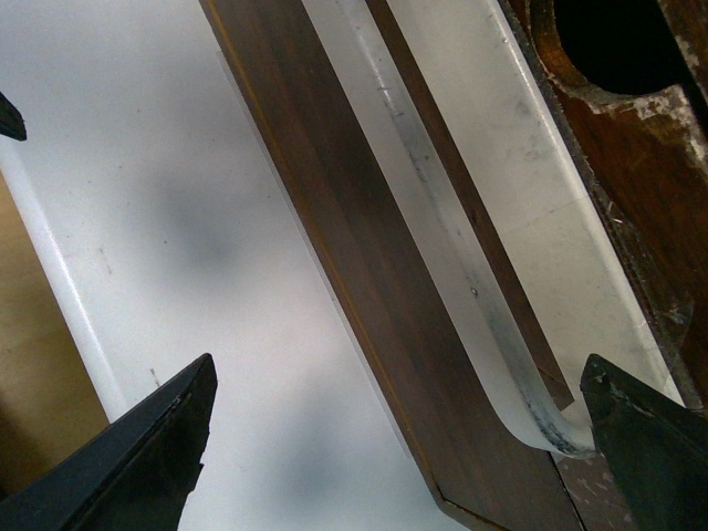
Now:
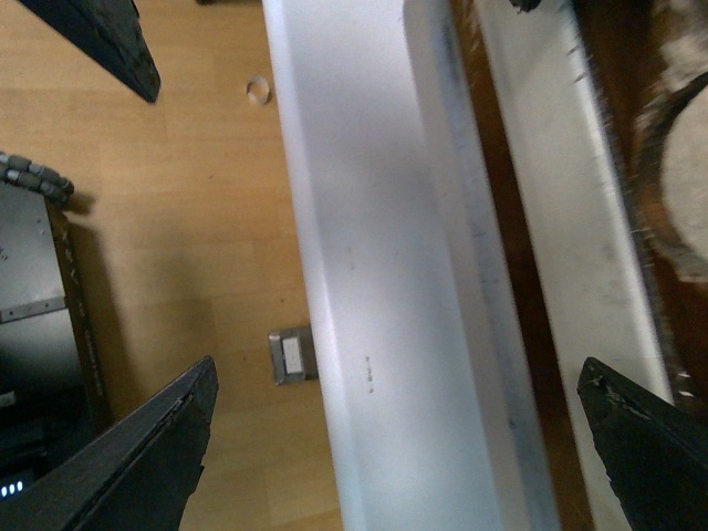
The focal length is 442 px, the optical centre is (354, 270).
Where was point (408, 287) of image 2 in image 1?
[189, 278]
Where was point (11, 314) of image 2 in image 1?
out of view
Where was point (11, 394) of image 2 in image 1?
out of view
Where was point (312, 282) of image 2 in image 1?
[63, 303]
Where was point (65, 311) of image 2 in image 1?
out of view
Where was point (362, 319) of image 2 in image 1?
[136, 330]
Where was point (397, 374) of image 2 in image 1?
hidden
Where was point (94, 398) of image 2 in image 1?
out of view
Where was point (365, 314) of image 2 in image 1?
[140, 324]
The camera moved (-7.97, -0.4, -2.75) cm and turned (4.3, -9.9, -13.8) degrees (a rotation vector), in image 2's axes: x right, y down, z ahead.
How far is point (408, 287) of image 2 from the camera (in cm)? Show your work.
In image 1: (189, 278)
Lens distortion: small
Corrected for the turn = (189, 278) rotated by (-4.3, 9.9, 13.8) degrees = (270, 281)
Parallax in x = 270 − 408 = -138 px
Pixels from centre = 270 − 354 = -84 px
Depth = (focal length × move right − pixels from centre × move ahead) / parallax = (442 × (-7.97) − (-84) × (-2.75)) / (-138) = (-3522.74 − 231) / (-138) = -3753.74 / (-138) = 27.2 cm
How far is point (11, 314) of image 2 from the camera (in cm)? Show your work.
In image 1: out of view, so can't triangulate
Estimated depth ≈ 73.7 cm
